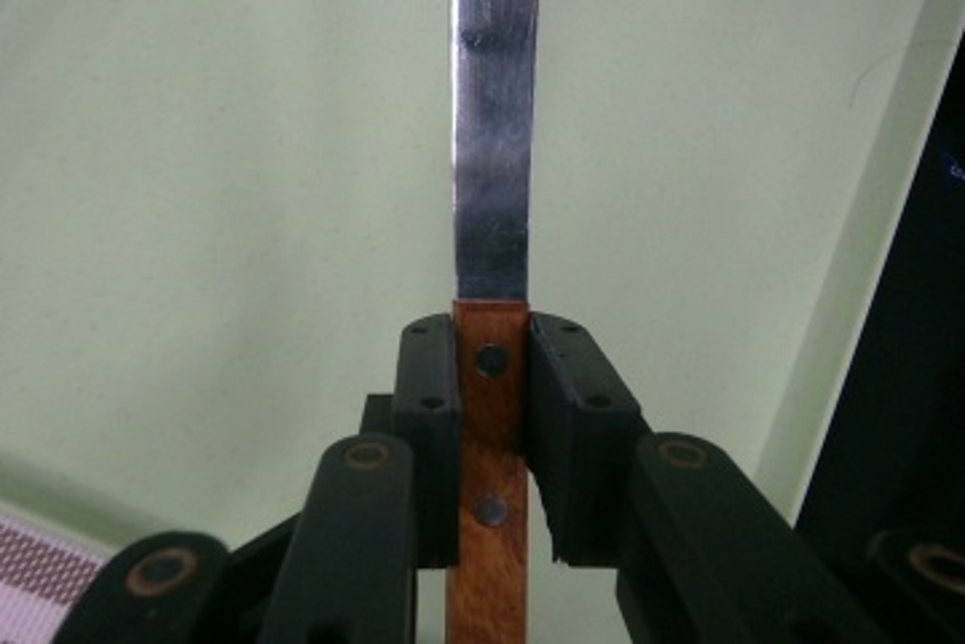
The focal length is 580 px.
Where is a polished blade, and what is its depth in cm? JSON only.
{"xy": [499, 181], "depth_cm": 9.1}
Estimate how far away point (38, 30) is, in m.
0.15
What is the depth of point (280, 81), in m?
0.17
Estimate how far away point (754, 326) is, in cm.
19.7
